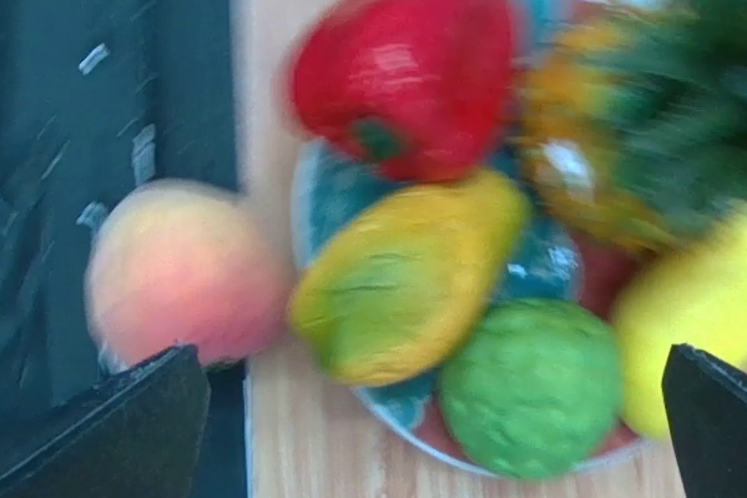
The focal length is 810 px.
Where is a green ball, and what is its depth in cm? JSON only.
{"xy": [529, 382], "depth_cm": 29.6}
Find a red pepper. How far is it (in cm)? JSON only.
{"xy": [402, 74], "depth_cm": 26.5}
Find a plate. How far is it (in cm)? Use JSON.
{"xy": [563, 267], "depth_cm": 36.1}
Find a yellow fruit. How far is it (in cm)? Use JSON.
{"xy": [712, 298], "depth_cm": 32.3}
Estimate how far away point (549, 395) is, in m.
0.295
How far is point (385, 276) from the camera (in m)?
0.274
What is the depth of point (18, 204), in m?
0.313
